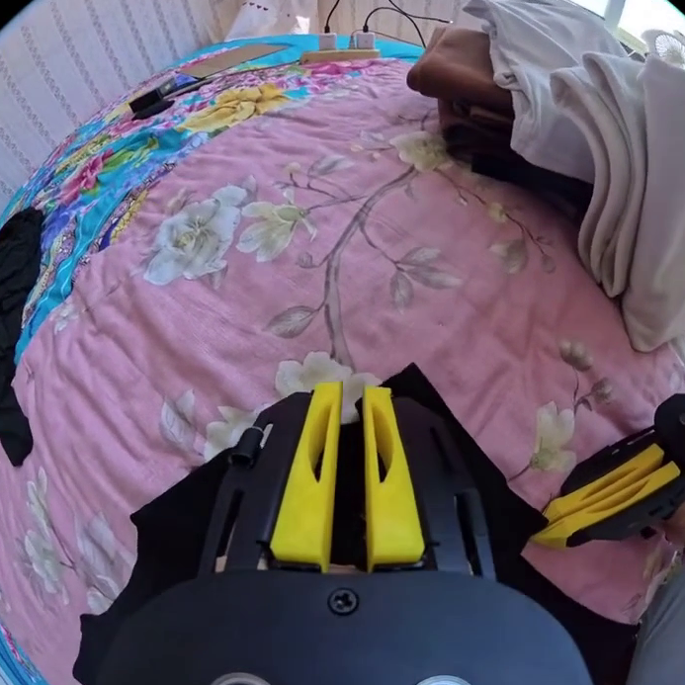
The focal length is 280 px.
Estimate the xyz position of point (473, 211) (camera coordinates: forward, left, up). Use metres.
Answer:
(0.305, -0.158, 0.167)

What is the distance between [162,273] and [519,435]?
0.403 meters

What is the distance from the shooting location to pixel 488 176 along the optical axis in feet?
1.093

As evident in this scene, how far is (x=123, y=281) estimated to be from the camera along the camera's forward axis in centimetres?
28.7

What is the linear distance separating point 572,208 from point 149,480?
2.055 ft

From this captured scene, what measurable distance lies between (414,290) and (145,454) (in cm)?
30.7

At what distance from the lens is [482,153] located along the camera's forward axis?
315 mm

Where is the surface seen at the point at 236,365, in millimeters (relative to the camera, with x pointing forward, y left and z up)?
(243, 96, -19)

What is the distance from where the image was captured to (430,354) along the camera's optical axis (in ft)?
0.791

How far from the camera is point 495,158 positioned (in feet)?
1.015

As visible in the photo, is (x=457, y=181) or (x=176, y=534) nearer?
(x=176, y=534)

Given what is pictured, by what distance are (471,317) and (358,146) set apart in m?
0.292

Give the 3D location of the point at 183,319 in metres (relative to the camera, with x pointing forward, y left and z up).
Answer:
(0.258, 0.160, 0.027)

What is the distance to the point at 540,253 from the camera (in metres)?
0.282

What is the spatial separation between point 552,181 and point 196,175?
0.510 metres

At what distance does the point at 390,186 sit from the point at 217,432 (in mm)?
332

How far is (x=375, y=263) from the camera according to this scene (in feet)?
0.900

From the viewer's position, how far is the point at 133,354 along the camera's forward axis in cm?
25.2

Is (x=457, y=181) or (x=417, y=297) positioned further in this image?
(x=457, y=181)

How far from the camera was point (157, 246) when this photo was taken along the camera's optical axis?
0.300 m
